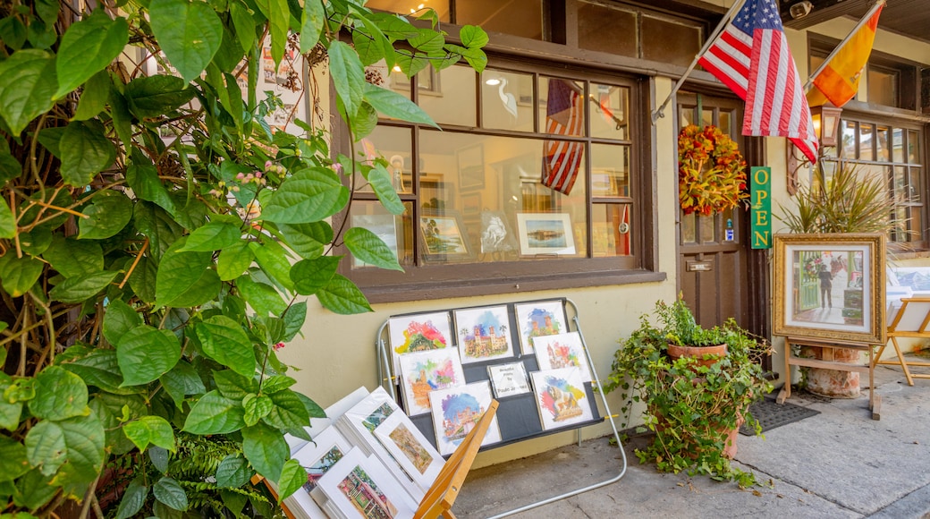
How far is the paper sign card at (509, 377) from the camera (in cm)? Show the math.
Endpoints: (490, 383), (528, 376)
Actual size ≈ 22.2 cm
Size in the image = √((528 - 490)² + (383 - 376)²) = 39 px
Focal length ≈ 510 px
Depth = focal length · actual size / size in the image = 510 · 22.2 / 39 = 290.3 cm
